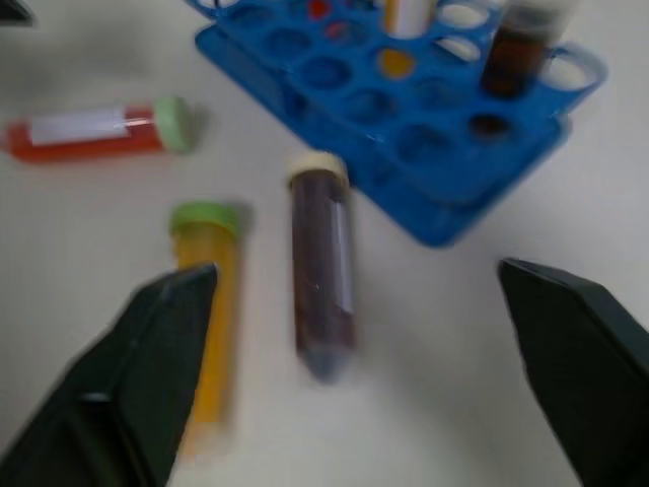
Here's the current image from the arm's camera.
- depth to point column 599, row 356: 65 mm
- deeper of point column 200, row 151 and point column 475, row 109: Point column 200, row 151
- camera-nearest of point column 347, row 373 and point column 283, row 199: Point column 347, row 373
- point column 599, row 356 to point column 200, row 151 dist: 240 mm
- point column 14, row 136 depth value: 235 mm
